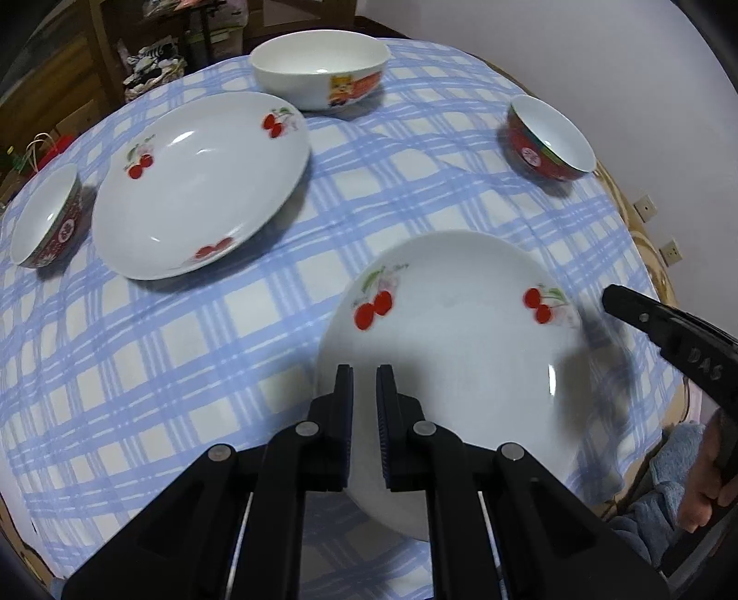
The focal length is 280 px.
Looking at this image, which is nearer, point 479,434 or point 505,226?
point 479,434

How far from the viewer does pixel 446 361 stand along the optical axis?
0.536 ft

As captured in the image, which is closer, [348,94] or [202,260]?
[202,260]

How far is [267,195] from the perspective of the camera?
0.18 meters

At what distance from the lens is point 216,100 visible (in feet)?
0.62

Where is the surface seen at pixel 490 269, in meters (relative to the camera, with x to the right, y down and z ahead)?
(0.079, -0.020, 0.168)

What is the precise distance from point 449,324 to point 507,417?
7.3 centimetres

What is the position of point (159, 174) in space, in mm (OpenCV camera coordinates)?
(-180, -111, 183)

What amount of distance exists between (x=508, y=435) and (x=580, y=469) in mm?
106

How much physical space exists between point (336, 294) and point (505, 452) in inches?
5.22

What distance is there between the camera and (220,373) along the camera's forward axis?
5.92 inches

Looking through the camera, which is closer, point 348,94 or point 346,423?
point 346,423

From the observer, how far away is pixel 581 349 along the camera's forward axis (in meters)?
0.15

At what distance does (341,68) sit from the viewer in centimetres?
23.4

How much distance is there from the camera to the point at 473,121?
25.0 cm

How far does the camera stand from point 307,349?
164 millimetres

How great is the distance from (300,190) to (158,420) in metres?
0.18

